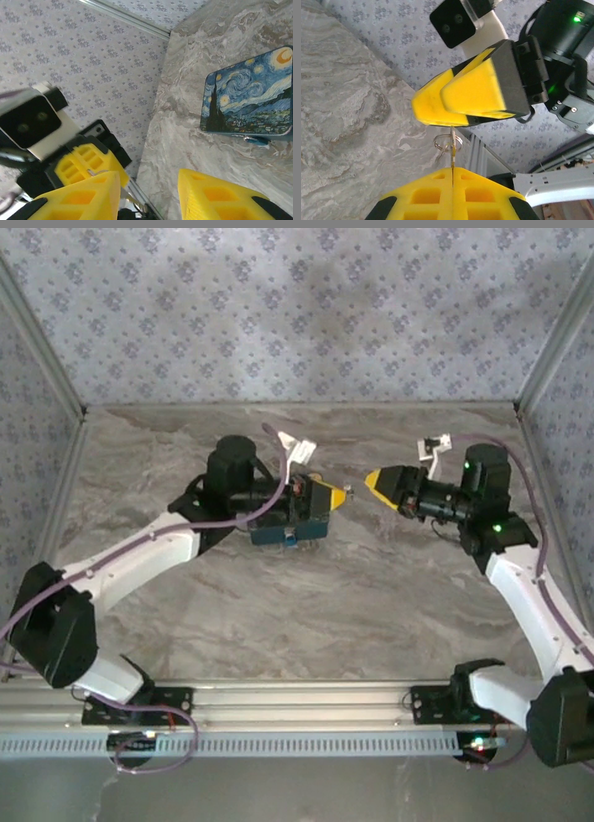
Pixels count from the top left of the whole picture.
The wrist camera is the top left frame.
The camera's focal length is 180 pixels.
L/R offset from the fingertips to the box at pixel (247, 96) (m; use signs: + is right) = 0.160
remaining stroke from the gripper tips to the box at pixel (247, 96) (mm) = 200
